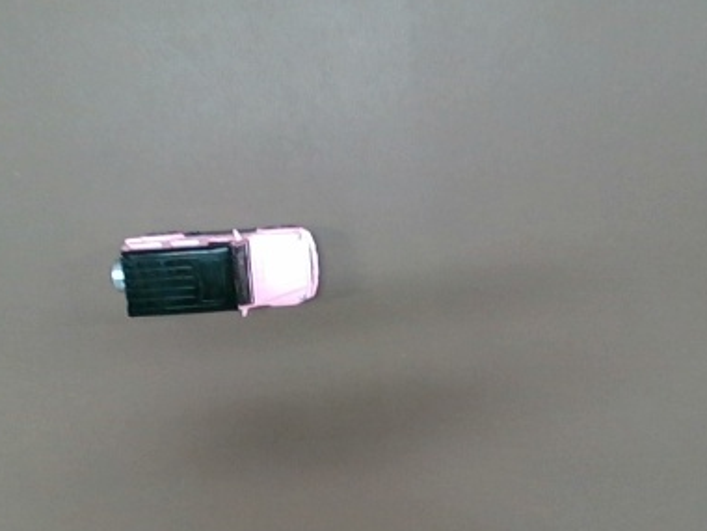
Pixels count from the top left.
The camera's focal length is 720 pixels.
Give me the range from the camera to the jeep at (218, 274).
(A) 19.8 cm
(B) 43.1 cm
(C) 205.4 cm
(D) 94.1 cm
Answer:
(B) 43.1 cm
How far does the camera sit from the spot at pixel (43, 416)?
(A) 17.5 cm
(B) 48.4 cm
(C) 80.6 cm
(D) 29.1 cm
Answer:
(B) 48.4 cm
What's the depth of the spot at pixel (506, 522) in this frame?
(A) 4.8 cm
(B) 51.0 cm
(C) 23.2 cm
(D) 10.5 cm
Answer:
(B) 51.0 cm
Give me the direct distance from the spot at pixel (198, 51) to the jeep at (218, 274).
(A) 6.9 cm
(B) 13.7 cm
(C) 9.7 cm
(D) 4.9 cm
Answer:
(B) 13.7 cm
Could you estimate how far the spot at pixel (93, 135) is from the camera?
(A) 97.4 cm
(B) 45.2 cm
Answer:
(B) 45.2 cm
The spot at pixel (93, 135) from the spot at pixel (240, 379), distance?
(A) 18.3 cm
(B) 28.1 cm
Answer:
(A) 18.3 cm
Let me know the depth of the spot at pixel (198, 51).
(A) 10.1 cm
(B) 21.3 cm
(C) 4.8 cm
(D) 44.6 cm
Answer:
(D) 44.6 cm
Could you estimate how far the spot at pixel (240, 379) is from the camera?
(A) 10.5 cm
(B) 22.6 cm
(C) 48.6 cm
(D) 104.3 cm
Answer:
(C) 48.6 cm
